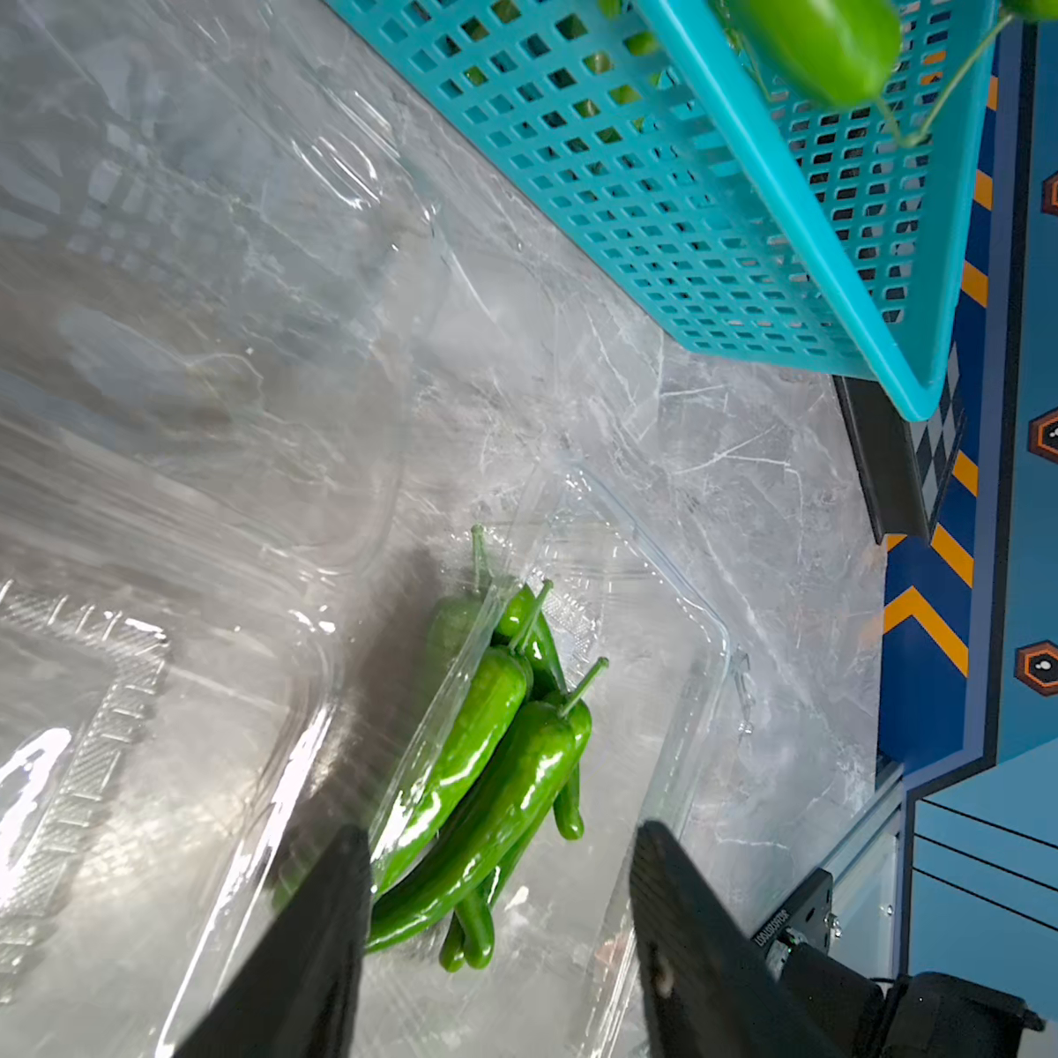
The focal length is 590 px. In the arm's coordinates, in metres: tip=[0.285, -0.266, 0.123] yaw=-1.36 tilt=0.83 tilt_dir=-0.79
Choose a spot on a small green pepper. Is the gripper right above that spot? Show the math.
Small green pepper: at (510, 799)
Where the gripper would land: (262, 691)
Offset right in the image ≈ 0.068 m
Offset up in the image ≈ -0.042 m
Image right, in the arm's axes = (cos(yaw), sin(yaw)) = (cos(-1.36), sin(-1.36)) = (0.209, -0.978)
Image up, in the arm's axes = (-sin(yaw), cos(yaw)) = (0.978, 0.209)
Move = offset right × image right + offset up × image up = 0.068 × (0.209, -0.978) + (-0.042) × (0.978, 0.209) = (-0.027, -0.075) m
Goal = tip + move = (0.285, -0.266) + (-0.027, -0.075) = (0.258, -0.341) m
Distance to move = √((-0.027)² + (-0.075)²) = 0.080 m
Lined up (within 0.02 m)? 0.080 ≥ 0.02, so no
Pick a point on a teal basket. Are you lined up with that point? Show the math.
Teal basket: at (598, 115)
Where the gripper would land: (262, 691)
Offset right in the image ≈ 0.070 m
Offset up in the image ≈ 0.151 m
Image right, in the arm's axes = (cos(yaw), sin(yaw)) = (cos(-1.36), sin(-1.36)) = (0.209, -0.978)
Image up, in the arm's axes = (-sin(yaw), cos(yaw)) = (0.978, 0.209)
Move = offset right × image right + offset up × image up = 0.070 × (0.209, -0.978) + 0.151 × (0.978, 0.209) = (0.162, -0.037) m
Goal = tip + move = (0.285, -0.266) + (0.162, -0.037) = (0.447, -0.303) m
Distance to move = √(0.162² + (-0.037)²) = 0.166 m
Lined up (within 0.02 m)? 0.166 ≥ 0.02, so no
